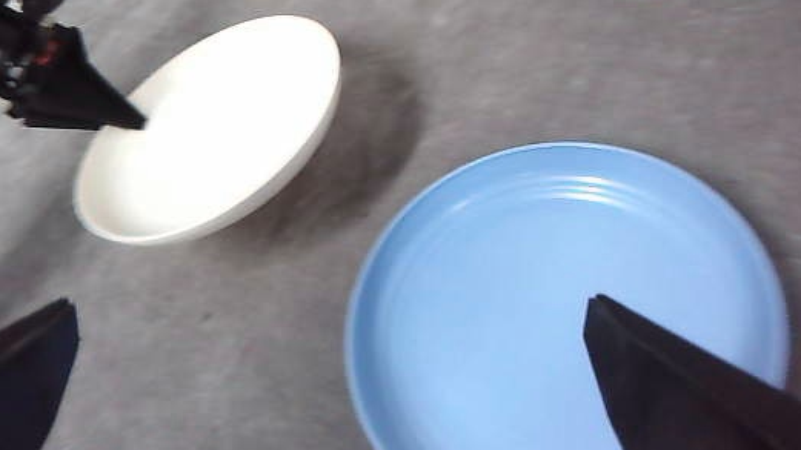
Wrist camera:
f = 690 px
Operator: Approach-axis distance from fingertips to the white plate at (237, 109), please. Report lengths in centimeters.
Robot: approximately 37.6 cm
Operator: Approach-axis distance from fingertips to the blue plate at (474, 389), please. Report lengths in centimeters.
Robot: approximately 17.2 cm
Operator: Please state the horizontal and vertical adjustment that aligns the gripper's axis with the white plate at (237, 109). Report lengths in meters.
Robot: 0.068 m left and 0.080 m down
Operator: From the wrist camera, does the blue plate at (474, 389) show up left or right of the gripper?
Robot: right
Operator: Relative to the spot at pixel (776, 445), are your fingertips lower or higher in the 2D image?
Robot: higher
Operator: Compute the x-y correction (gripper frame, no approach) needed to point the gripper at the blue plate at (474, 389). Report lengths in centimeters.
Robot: 7.0 cm right and 16.0 cm down
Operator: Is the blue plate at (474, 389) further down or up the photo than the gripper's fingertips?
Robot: down
